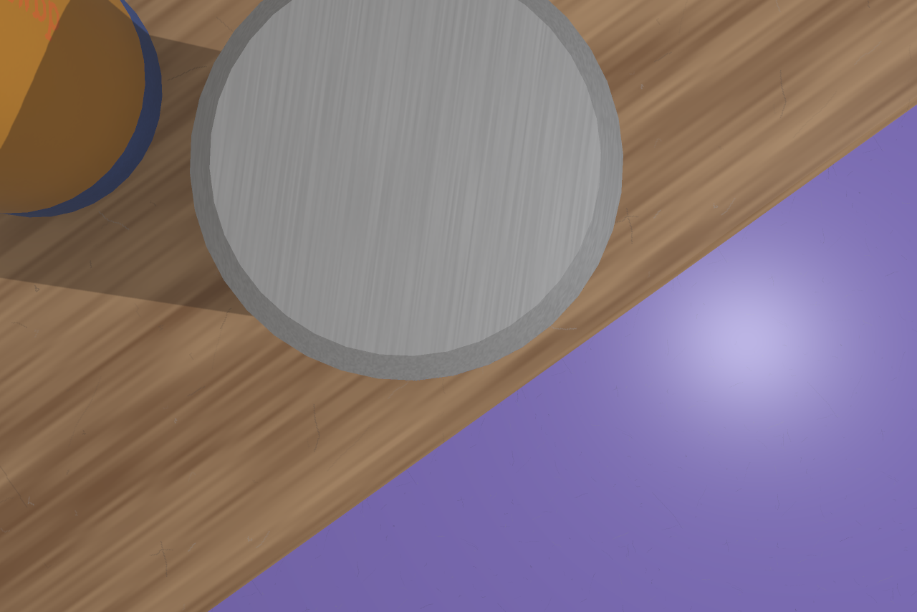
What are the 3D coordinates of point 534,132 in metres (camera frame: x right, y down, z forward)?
(0.011, -0.026, 0.143)

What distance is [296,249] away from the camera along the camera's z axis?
0.469 feet

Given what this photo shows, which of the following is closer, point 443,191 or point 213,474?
point 443,191

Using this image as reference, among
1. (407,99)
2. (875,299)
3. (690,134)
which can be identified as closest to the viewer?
(407,99)

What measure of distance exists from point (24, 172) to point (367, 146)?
10.9 centimetres

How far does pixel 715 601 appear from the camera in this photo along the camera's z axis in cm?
117.4

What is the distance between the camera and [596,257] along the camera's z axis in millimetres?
146

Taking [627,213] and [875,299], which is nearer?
[627,213]

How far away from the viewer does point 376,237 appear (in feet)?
0.469

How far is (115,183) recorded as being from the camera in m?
0.261

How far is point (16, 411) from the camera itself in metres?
0.265

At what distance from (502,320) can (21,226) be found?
0.177 m

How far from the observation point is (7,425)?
265mm

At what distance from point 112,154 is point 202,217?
4.44 inches

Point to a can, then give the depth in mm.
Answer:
(406, 177), 143 mm

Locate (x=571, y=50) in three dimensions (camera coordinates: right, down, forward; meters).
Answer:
(0.017, -0.038, 0.143)

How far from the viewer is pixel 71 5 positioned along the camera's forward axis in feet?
0.663

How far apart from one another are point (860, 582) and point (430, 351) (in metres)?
1.190
